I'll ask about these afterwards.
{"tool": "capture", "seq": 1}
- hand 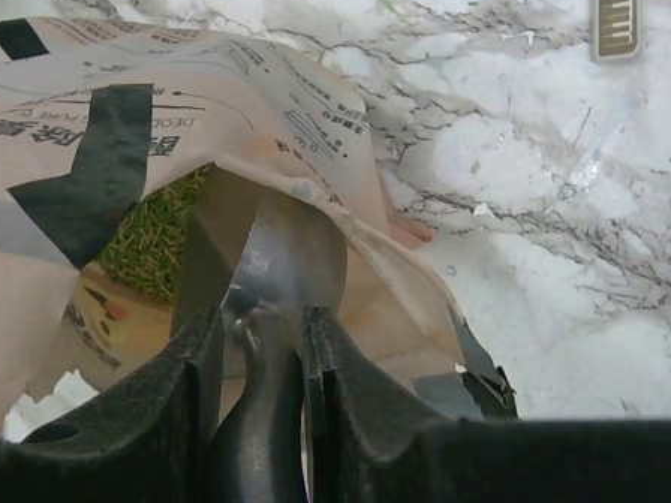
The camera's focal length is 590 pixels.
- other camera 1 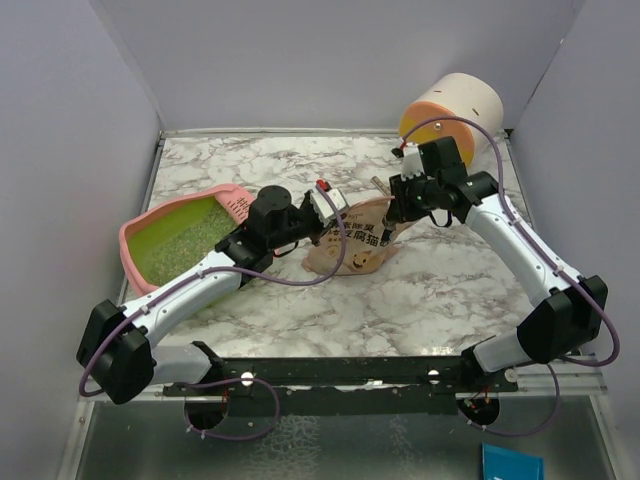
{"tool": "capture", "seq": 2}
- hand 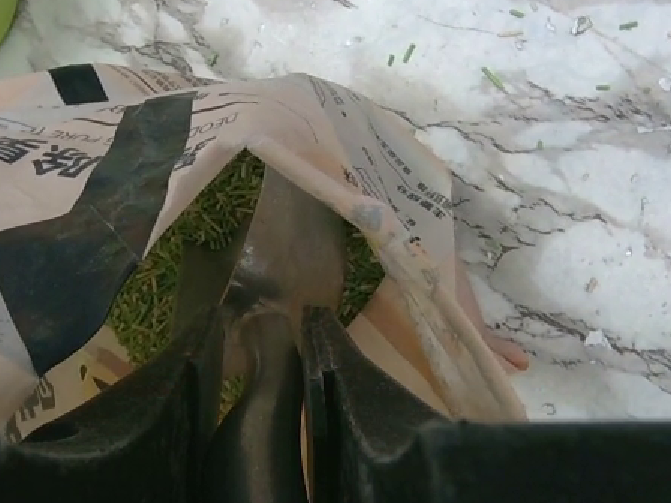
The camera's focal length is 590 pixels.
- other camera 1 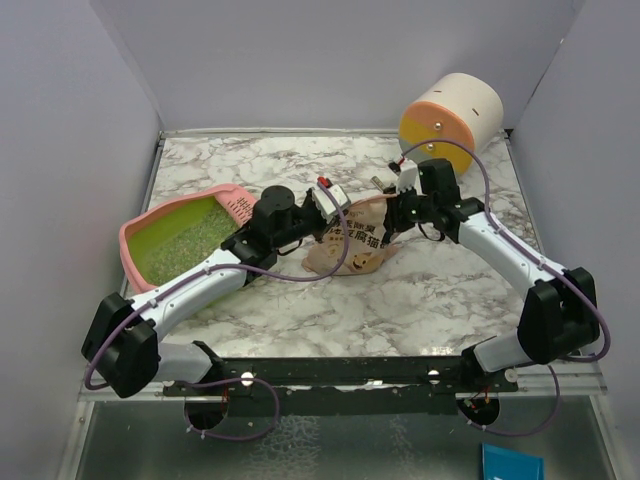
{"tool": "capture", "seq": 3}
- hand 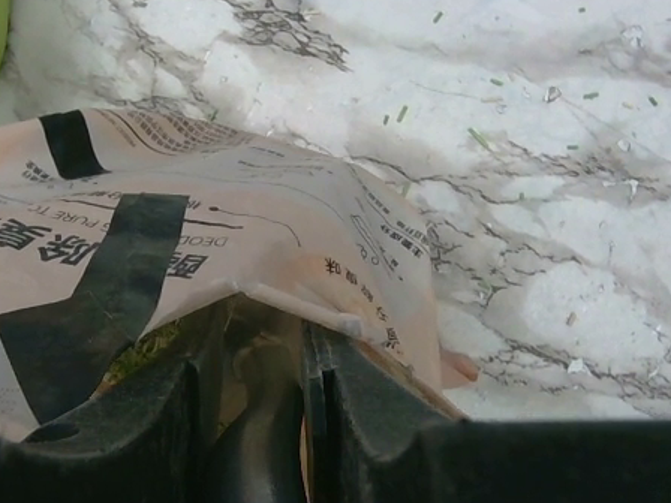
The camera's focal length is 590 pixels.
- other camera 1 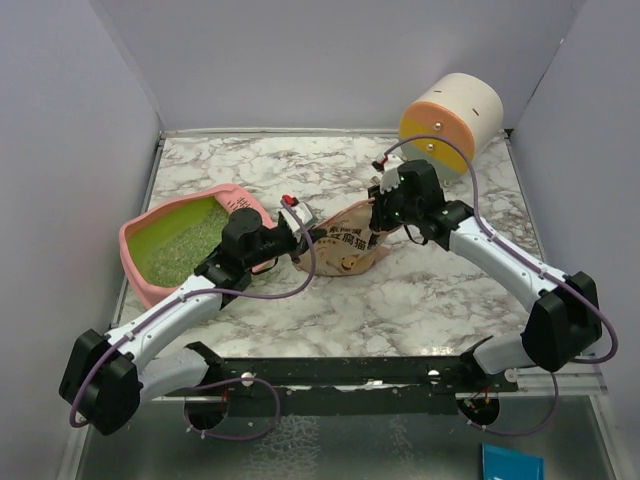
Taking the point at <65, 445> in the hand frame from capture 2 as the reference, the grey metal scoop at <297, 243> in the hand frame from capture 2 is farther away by 10.9 centimetres.
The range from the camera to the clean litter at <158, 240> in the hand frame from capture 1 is 29.4 centimetres.
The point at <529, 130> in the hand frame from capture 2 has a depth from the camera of 26.4 centimetres.
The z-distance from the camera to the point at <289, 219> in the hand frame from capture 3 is 16.8 centimetres.
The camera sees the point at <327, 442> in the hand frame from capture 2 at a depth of 8.6 centimetres.
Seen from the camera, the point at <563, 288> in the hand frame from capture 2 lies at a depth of 26.4 centimetres.
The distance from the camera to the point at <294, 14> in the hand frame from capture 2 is 29.0 centimetres.
